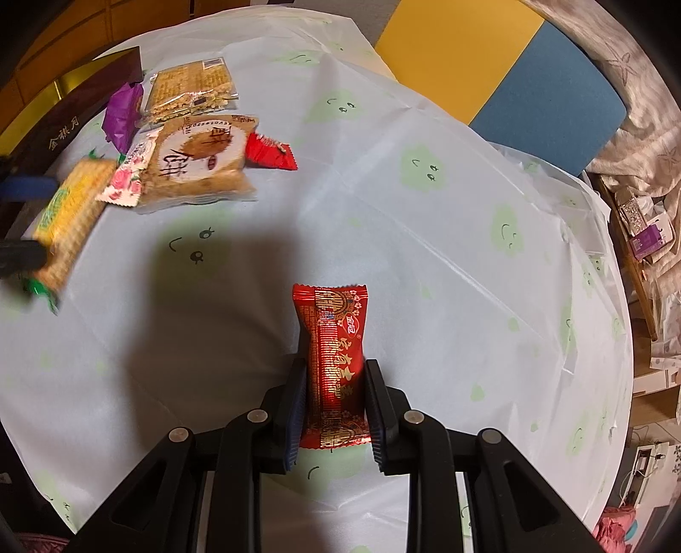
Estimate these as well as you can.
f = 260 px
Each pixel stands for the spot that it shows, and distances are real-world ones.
The point at (393, 81) and the point at (144, 449) are 0.424 metres apart.
The camera sees the point at (144, 449) at a depth of 0.086 metres.
Measured from the camera, the point at (415, 222) is 0.168 metres away.
A string stretched from the point at (132, 224) to the point at (388, 502) would measure 0.215 metres.
The distance from the camera to the point at (253, 204) is 0.142 metres.
